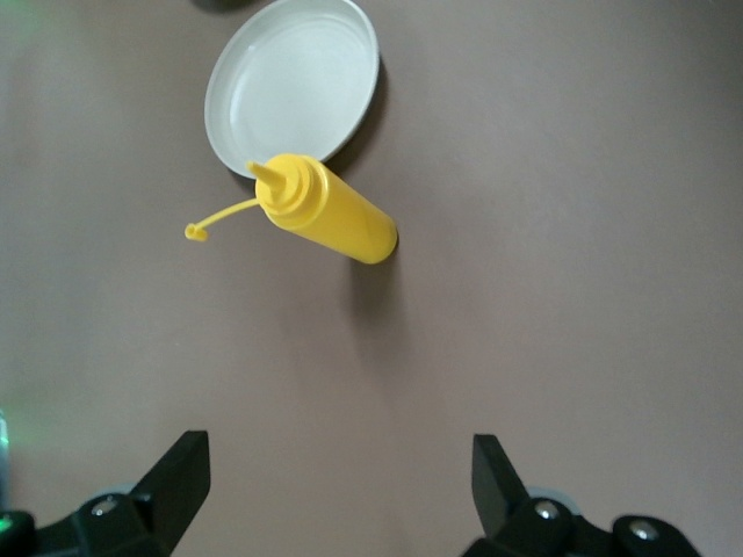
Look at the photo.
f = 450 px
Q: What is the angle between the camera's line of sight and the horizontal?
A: About 65 deg
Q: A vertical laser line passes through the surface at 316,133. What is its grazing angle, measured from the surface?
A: About 84 deg
